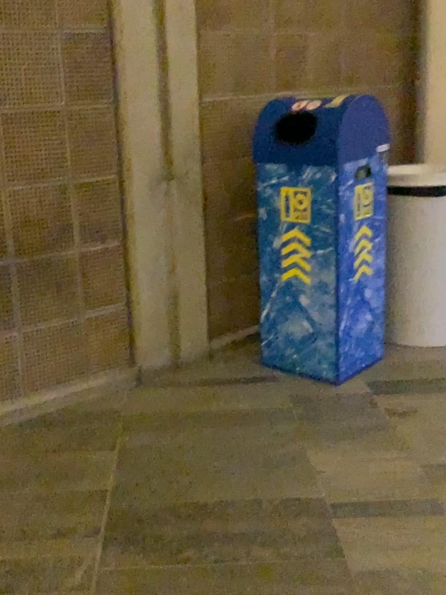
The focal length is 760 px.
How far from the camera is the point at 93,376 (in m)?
2.85

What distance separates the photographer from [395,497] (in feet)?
6.91

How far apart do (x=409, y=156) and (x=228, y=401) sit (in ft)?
6.51

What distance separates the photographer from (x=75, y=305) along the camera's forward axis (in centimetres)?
274

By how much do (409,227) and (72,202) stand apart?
1.40 meters

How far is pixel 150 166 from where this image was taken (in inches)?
110

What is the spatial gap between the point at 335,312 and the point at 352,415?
0.41 metres

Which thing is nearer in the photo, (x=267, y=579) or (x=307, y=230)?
(x=267, y=579)

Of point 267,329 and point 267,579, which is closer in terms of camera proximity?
point 267,579

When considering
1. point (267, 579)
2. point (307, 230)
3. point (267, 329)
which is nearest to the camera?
point (267, 579)

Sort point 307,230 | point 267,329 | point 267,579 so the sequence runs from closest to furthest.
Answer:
point 267,579 < point 307,230 < point 267,329

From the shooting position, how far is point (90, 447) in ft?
8.00

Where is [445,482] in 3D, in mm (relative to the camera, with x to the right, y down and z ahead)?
(617, 513, 2174)

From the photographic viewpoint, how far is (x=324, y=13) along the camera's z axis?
134 inches

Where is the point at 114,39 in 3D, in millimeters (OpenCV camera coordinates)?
(-381, -915, 2624)

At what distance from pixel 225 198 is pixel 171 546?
1.58m

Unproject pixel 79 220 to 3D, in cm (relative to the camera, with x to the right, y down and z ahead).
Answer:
(-51, -28, 268)

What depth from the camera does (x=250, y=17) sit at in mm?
3061

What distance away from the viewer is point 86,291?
109 inches

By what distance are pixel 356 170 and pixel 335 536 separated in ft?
4.49

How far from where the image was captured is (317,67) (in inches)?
135

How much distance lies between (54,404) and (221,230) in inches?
38.4
